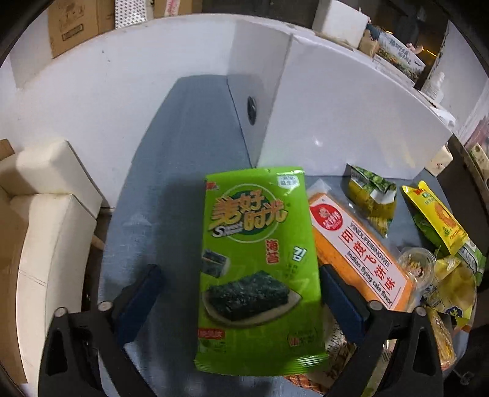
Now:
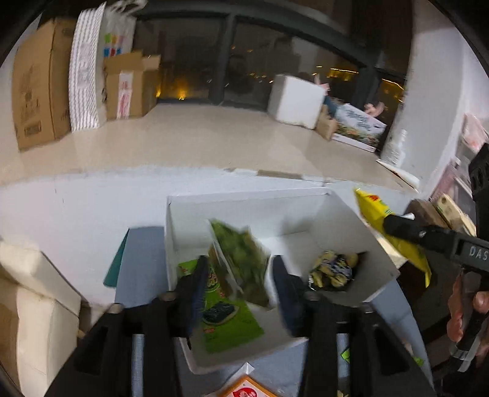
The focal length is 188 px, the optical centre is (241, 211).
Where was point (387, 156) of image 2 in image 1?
[426, 90]
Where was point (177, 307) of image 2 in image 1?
on the gripper
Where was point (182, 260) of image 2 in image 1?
hidden
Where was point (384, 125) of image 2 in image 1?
[424, 65]
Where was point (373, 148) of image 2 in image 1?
[413, 83]
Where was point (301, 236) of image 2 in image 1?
hidden
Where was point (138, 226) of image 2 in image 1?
[189, 75]
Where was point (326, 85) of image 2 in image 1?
[368, 17]
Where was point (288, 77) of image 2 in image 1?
[333, 0]
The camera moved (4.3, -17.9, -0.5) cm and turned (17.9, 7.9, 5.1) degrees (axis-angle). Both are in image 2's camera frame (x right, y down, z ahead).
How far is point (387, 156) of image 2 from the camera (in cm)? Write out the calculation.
Same point in image 1: (426, 90)
Lens distortion: too large to triangulate
Depth ≈ 58.3 cm
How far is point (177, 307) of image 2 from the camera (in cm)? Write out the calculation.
Same point in image 1: it moves with the camera, so can't triangulate
Depth ≈ 7.3 cm
